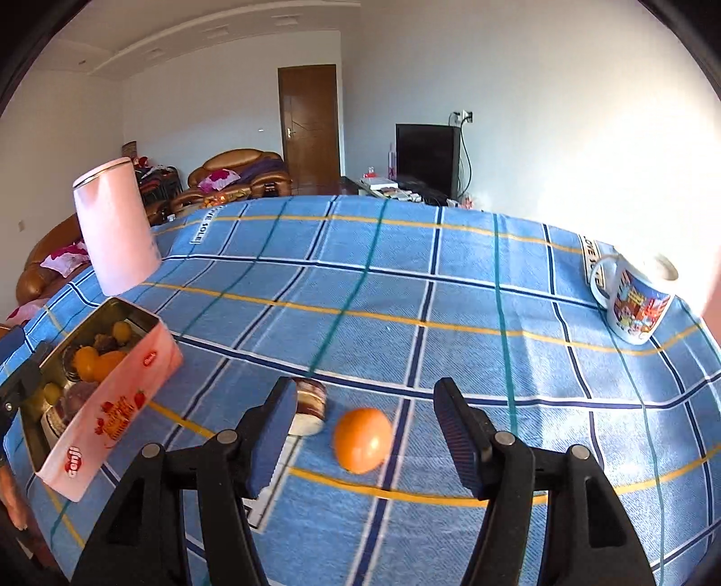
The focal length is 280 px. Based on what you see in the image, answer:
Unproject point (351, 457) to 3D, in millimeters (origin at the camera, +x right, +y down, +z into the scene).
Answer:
(-7, 81, 138)

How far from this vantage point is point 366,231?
0.35m

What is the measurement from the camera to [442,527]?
0.11m

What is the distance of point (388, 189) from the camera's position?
1.89 m

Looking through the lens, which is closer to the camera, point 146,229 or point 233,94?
point 146,229

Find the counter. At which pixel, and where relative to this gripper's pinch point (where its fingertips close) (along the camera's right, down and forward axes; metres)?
(405, 280), offset (0.046, -0.071, 0.180)

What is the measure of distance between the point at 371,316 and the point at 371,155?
3130 millimetres

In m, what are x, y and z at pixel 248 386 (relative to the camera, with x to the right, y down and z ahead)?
(-0.089, 0.059, 0.197)

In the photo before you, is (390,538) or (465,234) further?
(465,234)

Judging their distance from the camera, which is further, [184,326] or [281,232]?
[281,232]

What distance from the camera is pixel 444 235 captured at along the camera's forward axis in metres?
0.33

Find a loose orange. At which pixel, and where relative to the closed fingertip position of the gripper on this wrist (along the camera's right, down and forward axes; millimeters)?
(362,440), offset (-2, 34, 10)

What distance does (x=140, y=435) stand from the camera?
0.493ft

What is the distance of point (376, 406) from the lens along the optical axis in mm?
185

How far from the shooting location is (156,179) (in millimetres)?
2619

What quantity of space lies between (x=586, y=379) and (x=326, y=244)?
0.33 metres

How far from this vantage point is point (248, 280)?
0.33 metres

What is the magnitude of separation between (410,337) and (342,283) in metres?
0.11

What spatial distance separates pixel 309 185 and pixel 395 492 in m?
4.47
